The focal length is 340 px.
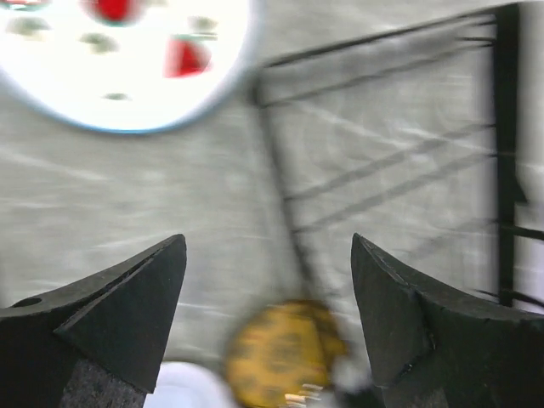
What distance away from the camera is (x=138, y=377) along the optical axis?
10.1 centimetres

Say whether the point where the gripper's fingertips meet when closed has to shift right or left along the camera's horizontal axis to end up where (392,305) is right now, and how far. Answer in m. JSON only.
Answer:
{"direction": "right", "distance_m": 0.037}

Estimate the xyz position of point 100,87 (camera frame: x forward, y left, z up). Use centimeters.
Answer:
(26.0, 14.0, 9.0)

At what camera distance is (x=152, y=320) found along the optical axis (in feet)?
0.366

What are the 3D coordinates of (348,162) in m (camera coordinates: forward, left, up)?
(0.373, -0.078, 0.044)

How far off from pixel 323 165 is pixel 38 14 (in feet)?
0.887

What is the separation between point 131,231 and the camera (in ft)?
0.993

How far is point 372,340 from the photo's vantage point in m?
0.114

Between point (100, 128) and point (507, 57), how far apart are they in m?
0.482

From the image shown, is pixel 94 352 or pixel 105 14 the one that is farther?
pixel 105 14

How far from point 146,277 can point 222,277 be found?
0.814 ft

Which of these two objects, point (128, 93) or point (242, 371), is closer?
point (128, 93)

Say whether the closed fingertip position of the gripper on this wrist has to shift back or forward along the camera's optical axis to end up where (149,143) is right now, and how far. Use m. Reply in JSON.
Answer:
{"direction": "forward", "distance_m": 0.142}

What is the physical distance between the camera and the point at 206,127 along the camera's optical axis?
0.307m

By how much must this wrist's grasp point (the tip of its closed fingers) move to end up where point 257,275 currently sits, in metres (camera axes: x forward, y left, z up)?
(0.214, 0.017, -0.061)

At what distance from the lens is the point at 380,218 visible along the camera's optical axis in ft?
1.338

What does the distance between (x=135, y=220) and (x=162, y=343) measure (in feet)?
0.666

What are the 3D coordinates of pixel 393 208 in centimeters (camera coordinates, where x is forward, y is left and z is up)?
(41.3, -14.2, -0.8)

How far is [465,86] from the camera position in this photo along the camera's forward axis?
412 mm

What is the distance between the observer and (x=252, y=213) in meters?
0.344

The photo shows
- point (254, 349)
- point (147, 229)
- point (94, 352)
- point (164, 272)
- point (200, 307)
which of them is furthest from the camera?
point (254, 349)

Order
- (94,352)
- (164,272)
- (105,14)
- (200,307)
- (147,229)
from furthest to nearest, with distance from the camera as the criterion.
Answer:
(200,307)
(147,229)
(105,14)
(164,272)
(94,352)

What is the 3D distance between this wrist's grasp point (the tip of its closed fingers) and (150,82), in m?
0.197

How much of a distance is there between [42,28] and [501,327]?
1.030 ft

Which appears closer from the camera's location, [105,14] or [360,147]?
[105,14]

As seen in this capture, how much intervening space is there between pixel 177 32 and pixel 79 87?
88 millimetres

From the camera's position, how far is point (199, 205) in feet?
1.053
